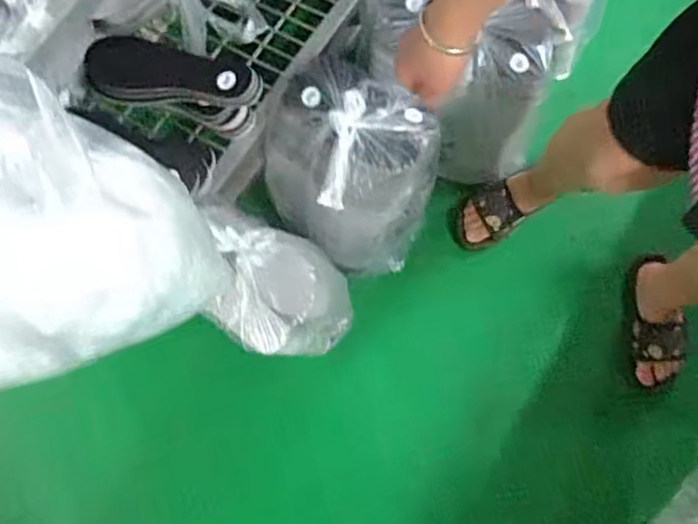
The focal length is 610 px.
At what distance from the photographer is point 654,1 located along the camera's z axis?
1.009 meters

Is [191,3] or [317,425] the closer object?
[191,3]

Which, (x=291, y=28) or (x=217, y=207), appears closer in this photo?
(x=217, y=207)

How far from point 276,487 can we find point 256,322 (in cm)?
68.7

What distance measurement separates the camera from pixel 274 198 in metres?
1.039

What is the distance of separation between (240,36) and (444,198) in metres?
0.416

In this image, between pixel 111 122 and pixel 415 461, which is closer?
pixel 111 122

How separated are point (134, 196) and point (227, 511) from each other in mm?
958

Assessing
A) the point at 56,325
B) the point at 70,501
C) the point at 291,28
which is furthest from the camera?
the point at 70,501

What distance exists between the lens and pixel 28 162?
494 millimetres

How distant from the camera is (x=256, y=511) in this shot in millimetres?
1322

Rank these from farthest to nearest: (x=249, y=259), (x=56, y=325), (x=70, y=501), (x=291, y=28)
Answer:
(x=70, y=501) → (x=291, y=28) → (x=249, y=259) → (x=56, y=325)

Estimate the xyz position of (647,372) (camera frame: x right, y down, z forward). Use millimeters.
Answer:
(485, 179, 946)

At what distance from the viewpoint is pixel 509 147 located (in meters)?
1.034

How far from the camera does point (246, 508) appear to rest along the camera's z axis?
1.323 m

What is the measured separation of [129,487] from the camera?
4.173 ft

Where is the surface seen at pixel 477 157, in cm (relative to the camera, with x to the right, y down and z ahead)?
(22.3, -17.9, 103.9)

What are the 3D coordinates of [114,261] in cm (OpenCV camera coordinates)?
(-18.6, 0.0, 51.7)

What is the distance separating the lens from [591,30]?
40.94 inches

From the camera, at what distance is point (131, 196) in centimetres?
54.3

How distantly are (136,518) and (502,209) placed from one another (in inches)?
36.20

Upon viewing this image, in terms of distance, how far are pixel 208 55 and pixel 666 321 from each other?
823mm

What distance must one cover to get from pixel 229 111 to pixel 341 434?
0.863m
